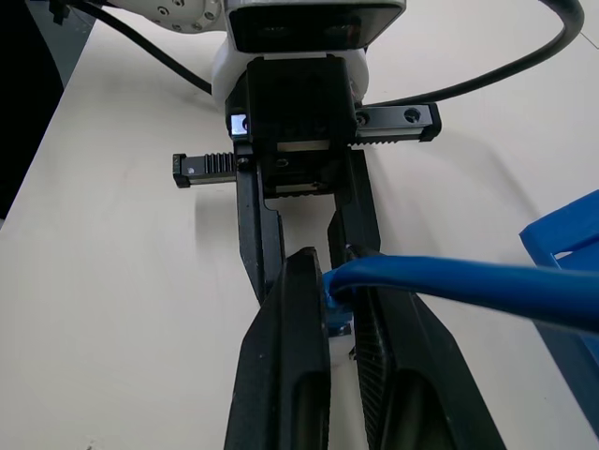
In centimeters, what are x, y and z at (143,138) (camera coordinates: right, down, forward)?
(-8.6, -4.9, 21.0)

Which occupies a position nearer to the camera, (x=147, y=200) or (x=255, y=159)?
(x=255, y=159)

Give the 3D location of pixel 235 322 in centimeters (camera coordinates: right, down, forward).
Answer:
(-2.5, 4.1, 15.5)

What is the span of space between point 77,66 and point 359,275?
0.846ft

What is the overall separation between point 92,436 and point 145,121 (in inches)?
6.37

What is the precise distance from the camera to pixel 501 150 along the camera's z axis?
0.219m

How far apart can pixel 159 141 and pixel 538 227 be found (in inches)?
7.45

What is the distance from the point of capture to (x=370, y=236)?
125 millimetres

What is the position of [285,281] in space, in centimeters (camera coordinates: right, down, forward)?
(-0.2, 1.2, 7.7)

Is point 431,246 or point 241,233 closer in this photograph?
point 241,233

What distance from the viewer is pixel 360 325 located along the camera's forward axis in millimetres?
78

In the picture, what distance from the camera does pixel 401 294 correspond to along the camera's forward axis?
7.3 cm

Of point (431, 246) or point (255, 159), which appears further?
point (431, 246)

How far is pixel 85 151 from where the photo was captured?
204 mm

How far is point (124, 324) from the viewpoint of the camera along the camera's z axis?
154mm

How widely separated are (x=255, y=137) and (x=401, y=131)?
56mm

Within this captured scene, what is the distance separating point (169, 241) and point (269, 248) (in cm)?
7.6

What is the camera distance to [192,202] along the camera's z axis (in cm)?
18.7

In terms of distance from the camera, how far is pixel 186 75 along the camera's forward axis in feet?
0.715

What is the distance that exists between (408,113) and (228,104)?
6.6cm

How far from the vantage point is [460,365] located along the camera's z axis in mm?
62
